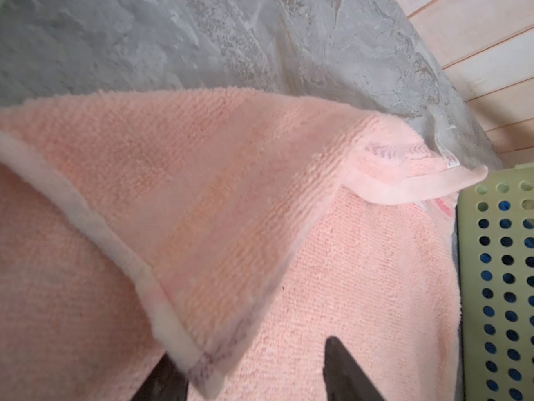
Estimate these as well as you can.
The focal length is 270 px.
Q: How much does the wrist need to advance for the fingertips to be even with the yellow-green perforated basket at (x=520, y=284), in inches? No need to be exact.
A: 4
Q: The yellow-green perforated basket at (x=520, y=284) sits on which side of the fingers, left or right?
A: right
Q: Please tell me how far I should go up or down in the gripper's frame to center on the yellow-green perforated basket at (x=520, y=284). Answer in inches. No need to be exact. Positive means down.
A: 3
